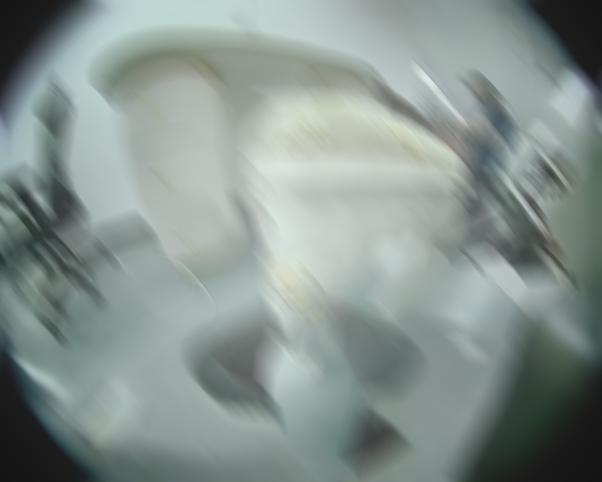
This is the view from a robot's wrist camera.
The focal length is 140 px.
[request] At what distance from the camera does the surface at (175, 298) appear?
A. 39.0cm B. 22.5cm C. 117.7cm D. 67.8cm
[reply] A
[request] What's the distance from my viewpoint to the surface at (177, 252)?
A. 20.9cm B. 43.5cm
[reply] B
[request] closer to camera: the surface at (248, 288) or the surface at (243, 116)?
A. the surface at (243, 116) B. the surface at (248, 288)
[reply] B
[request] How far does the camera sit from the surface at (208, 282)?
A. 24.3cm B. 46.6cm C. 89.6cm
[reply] B
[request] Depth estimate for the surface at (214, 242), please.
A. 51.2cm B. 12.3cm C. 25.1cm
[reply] A
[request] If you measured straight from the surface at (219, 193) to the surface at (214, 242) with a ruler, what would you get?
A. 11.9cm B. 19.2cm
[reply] B
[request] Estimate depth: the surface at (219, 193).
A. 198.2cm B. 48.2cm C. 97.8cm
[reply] B
